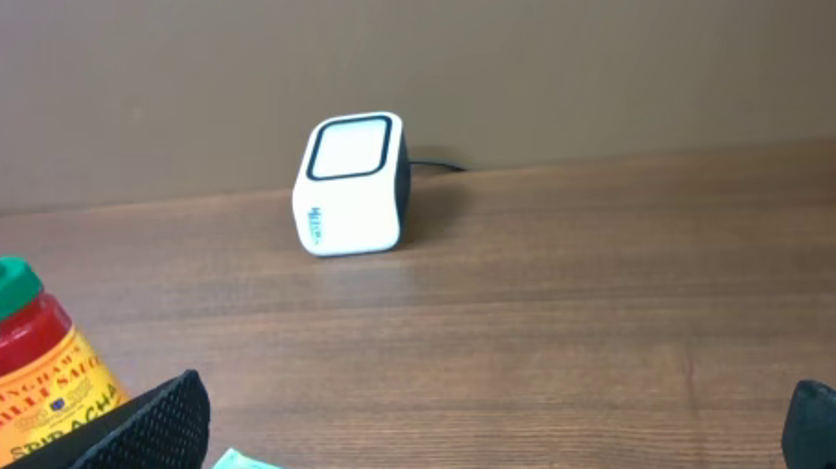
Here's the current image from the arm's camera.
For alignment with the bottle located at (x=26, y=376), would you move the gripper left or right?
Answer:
Left
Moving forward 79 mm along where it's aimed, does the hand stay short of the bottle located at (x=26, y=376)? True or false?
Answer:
True
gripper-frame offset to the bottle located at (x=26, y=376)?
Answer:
186 mm left, 92 mm down and 108 mm forward
